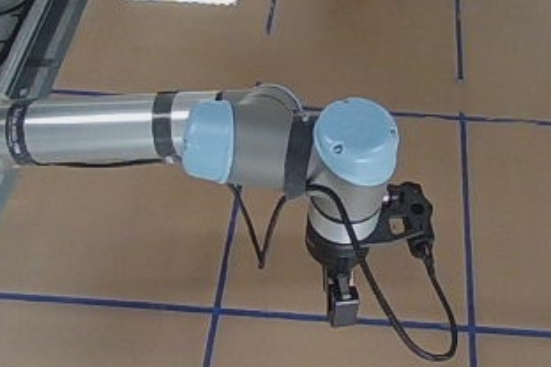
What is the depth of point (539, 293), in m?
1.04
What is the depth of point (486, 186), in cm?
115.2
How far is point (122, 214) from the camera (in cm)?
112.1
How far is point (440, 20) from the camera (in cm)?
138.7
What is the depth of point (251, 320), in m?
1.01
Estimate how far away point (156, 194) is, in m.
1.14
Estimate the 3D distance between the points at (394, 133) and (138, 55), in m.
0.89
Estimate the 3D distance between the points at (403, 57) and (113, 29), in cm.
60.7
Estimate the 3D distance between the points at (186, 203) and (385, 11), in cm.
59.3
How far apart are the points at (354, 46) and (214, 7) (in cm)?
31.8
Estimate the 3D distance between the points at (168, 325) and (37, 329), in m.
0.20
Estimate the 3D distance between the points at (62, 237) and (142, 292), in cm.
17.8
